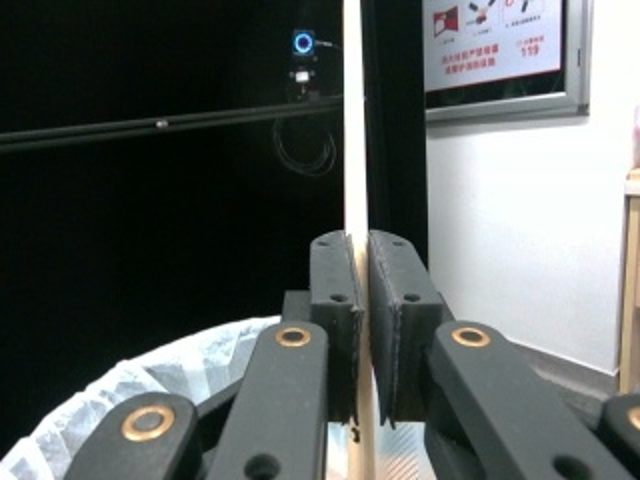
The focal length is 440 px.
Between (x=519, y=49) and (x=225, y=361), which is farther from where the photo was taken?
(x=519, y=49)

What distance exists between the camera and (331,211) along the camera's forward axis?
1.602 metres

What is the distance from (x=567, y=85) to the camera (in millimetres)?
1249

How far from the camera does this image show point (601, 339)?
1.402 m

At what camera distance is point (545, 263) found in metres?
1.470

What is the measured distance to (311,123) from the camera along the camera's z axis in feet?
4.904

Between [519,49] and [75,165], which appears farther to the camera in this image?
[519,49]

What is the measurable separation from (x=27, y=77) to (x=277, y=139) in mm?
687

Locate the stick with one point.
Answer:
(355, 121)

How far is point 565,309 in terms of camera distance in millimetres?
1462

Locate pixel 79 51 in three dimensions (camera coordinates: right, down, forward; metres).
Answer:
(-0.577, -0.453, 1.036)

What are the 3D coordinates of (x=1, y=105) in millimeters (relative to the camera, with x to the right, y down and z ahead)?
(-706, -299, 956)

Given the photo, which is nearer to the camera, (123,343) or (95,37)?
(95,37)

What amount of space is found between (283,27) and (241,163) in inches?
17.46

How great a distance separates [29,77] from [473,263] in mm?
1516

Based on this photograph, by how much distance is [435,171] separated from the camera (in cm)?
170.2

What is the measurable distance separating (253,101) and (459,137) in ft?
2.486

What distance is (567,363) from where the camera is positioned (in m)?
1.507
